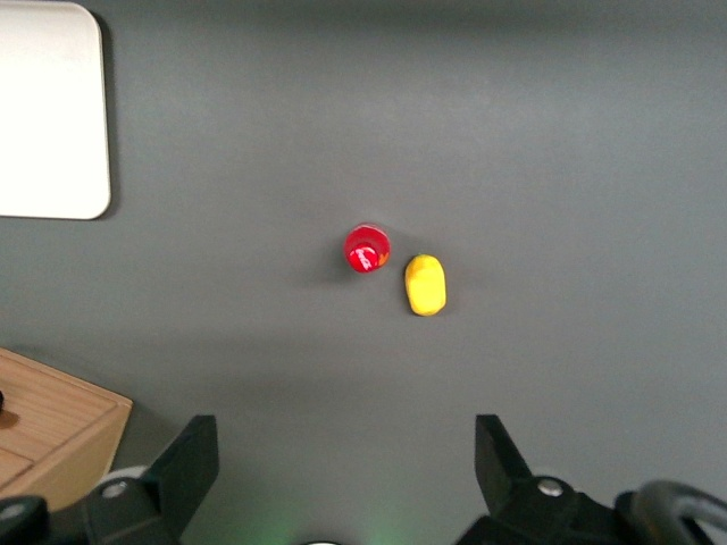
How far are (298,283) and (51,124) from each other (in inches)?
15.09

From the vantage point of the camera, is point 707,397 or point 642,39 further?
point 707,397

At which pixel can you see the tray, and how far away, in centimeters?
(51, 108), 56.5 centimeters

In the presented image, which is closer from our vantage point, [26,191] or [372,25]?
[372,25]

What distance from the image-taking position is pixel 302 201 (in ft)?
1.912

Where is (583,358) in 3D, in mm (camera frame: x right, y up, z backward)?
(302, -120, -613)

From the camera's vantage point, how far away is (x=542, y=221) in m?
0.583

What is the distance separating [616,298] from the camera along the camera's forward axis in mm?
599

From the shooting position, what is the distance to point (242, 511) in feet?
2.166

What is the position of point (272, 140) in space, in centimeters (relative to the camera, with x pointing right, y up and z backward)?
(-12.6, 17.3, -57.0)

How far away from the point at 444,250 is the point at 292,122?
0.858 ft

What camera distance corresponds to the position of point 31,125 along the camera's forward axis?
0.570 meters

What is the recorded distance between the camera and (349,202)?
22.92 inches

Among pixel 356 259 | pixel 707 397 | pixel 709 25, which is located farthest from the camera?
pixel 707 397

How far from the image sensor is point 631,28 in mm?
543

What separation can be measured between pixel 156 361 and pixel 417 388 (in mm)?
376

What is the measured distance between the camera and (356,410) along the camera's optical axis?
0.631m

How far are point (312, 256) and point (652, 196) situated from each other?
1.507 ft
